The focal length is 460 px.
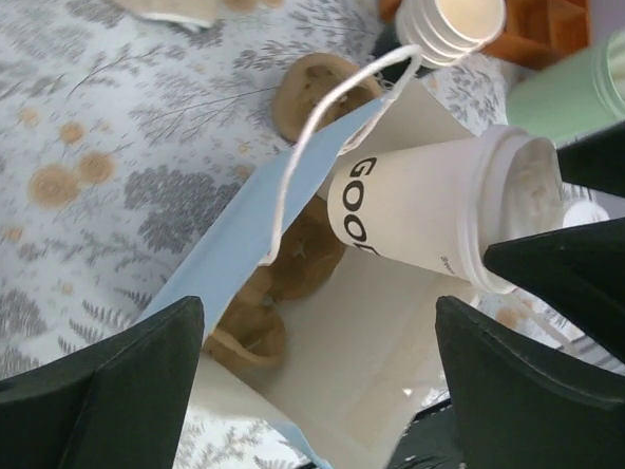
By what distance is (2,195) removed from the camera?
41.1cm

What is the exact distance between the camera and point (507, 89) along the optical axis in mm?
663

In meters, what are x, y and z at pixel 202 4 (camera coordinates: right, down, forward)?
(-0.114, -0.237, 0.472)

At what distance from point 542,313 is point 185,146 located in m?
0.530

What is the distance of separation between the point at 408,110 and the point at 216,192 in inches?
9.98

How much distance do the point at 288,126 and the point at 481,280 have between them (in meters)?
0.336

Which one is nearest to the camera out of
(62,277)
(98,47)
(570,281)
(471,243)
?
(570,281)

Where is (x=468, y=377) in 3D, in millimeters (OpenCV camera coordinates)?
(40, 36, 113)

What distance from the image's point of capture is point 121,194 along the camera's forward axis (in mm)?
449

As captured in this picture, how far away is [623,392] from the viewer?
0.063 m

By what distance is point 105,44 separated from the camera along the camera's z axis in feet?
1.503

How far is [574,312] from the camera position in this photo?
0.190 m

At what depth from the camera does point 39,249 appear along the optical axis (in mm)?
418

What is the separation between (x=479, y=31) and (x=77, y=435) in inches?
18.75

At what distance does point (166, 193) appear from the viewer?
465 millimetres

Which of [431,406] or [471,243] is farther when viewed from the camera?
[431,406]

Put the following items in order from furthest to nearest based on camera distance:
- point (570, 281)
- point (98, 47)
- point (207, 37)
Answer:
point (207, 37)
point (98, 47)
point (570, 281)

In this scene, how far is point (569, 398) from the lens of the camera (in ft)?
0.216

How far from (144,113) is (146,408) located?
0.421m

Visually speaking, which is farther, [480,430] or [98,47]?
[98,47]

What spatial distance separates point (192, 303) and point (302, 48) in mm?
472

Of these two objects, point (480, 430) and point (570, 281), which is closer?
point (480, 430)

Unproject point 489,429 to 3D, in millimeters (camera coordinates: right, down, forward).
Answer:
(40, 44, 99)
